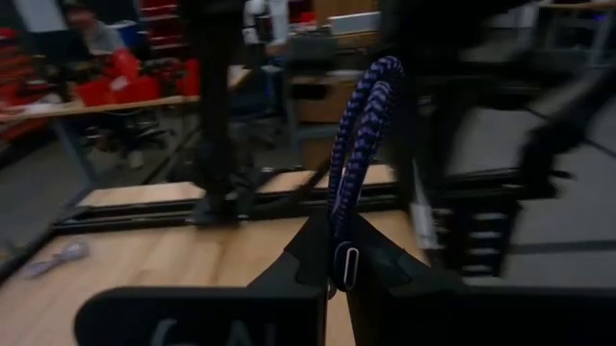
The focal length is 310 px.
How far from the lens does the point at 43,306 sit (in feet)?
1.627

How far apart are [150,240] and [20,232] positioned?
266.3cm

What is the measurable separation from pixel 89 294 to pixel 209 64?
422 mm

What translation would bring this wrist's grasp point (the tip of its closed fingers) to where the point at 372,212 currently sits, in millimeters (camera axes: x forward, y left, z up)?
(508, -114, -54)

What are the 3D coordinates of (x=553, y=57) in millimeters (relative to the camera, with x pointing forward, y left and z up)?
(186, -147, 72)

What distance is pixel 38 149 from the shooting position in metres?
4.112

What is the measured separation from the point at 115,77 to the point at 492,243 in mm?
2338

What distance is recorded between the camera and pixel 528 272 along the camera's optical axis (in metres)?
1.534

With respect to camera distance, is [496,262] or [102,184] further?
[102,184]

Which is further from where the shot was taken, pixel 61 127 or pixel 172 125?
pixel 172 125

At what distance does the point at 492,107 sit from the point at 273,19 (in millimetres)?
2089

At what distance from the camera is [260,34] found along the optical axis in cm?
211.6

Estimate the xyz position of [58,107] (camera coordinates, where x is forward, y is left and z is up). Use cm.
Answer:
(223.8, 183.0, 50.1)

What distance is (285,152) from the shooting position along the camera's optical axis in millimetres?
3204

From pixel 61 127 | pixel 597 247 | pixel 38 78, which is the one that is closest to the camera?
pixel 597 247

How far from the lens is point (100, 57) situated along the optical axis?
2548 mm

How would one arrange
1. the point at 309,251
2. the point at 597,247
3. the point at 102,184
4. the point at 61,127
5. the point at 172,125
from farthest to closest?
the point at 172,125, the point at 102,184, the point at 61,127, the point at 597,247, the point at 309,251

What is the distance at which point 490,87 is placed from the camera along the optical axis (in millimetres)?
196

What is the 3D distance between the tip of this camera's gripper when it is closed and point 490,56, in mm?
161

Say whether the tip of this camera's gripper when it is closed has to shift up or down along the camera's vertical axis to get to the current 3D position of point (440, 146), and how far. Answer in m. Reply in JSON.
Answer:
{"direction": "up", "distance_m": 0.038}

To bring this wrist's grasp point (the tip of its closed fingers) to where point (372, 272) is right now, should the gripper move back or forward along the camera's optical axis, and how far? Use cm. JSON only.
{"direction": "back", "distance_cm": 4.1}

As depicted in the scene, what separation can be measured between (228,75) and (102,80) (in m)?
2.159

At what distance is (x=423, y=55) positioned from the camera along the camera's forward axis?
0.193 metres

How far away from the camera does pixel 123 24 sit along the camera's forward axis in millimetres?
4190

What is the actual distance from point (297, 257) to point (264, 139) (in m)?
3.460

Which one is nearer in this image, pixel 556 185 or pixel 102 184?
pixel 556 185

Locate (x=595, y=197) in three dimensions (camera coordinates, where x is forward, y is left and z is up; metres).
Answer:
(2.004, -1.852, -0.139)
